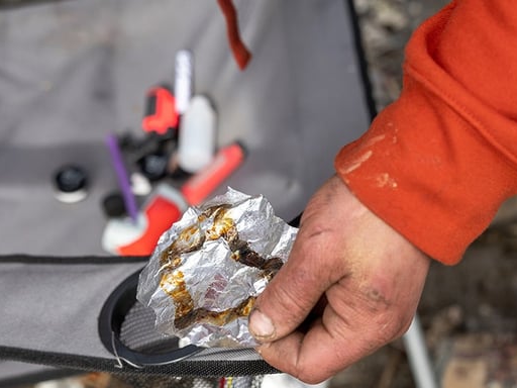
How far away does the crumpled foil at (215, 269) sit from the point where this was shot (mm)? 807 millimeters
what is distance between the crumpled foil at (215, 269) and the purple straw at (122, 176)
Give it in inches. 13 inches
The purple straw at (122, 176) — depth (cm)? 110 centimeters
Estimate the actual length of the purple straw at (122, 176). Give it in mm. 88 millimeters
